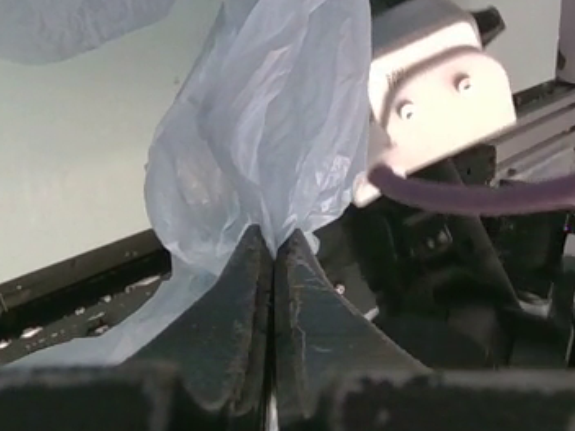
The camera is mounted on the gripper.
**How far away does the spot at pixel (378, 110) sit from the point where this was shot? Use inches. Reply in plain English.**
8.4 inches or so.

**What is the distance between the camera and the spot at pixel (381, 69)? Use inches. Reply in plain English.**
Depth: 8.2 inches.

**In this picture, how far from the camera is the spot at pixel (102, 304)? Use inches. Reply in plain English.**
I'd estimate 16.7 inches.

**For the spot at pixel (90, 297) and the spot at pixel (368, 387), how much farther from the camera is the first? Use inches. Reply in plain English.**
Just about 15.1 inches.

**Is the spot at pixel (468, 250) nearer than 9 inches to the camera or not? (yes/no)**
No

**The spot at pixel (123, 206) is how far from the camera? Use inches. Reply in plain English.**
Close to 16.4 inches.

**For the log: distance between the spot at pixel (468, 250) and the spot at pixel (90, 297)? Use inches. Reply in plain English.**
About 9.2 inches.

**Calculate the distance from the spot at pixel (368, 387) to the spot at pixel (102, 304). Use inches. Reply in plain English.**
They're about 16.1 inches apart.

